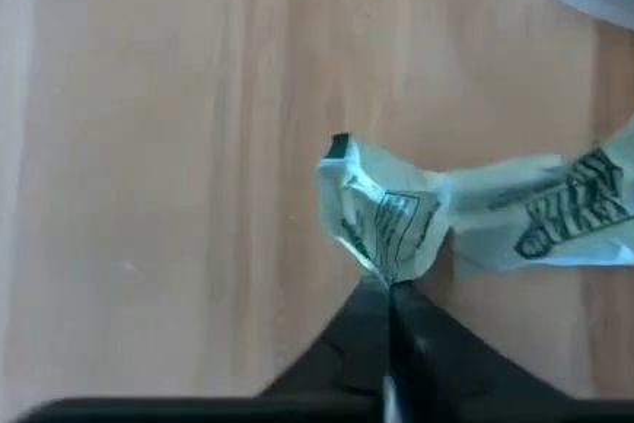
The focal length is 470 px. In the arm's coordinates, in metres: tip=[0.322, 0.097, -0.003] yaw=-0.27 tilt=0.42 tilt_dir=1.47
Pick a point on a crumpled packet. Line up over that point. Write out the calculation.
Crumpled packet: pixel (381, 219)
Where the gripper would land: (390, 306)
Gap right in the picture ≈ -0.001 m
Gap up in the picture ≈ 0.019 m
Picture right, in the arm's axes = (cos(yaw), sin(yaw)) = (cos(-0.27), sin(-0.27)) = (0.964, -0.267)
Picture up, in the arm's axes = (-sin(yaw), cos(yaw)) = (0.267, 0.964)
Move = gap right × picture right + gap up × picture up = -0.001 × (0.964, -0.267) + 0.019 × (0.267, 0.964) = (0.004, 0.019) m
Goal = tip + move = (0.322, 0.097) + (0.004, 0.019) = (0.326, 0.116) m
Length of the move = √(0.004² + 0.019²) = 0.019 m
Lined up to begin with (within 0.02 m)? 0.019 < 0.02, so yes
